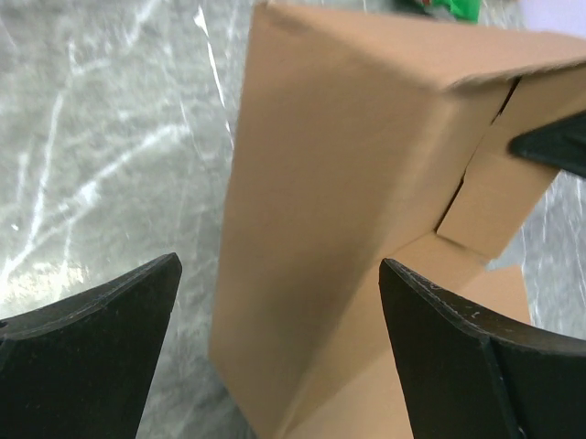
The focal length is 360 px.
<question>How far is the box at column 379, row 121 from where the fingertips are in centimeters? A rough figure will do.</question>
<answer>8 cm.</answer>
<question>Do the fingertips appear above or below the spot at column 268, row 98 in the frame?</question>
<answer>Below.</answer>
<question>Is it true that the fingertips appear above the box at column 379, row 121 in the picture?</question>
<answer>No.</answer>
